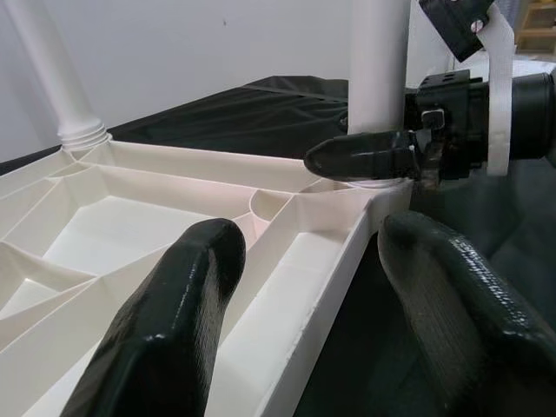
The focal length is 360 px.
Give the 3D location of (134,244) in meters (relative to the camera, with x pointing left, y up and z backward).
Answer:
(0.110, -0.027, -0.263)

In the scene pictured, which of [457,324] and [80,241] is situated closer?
[457,324]

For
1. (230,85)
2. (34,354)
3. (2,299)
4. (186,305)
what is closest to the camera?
(186,305)

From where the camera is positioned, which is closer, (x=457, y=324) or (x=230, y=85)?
(x=457, y=324)

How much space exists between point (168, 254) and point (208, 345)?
2.0cm

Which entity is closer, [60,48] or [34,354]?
[34,354]

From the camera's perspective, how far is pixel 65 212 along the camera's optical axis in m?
0.308

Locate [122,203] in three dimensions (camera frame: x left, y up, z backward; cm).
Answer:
(14.6, 0.5, -32.4)

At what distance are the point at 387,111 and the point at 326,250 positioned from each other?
0.094 meters

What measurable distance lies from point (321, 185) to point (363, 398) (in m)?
0.132

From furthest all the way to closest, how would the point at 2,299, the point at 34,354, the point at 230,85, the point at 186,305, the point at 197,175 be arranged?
the point at 230,85
the point at 197,175
the point at 2,299
the point at 34,354
the point at 186,305

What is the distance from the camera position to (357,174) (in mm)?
211

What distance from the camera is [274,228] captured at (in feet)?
0.714

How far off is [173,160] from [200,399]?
0.273m

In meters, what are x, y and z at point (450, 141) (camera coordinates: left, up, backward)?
(-0.095, 0.038, -0.198)

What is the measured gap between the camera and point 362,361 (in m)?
0.170

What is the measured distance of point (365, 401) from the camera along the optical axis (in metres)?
0.155

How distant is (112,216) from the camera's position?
307 millimetres

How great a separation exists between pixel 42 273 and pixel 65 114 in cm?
20.0

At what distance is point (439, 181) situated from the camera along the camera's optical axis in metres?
0.197

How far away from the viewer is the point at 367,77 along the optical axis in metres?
0.206

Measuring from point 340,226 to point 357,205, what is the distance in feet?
0.069

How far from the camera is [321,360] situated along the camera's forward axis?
17.1 centimetres
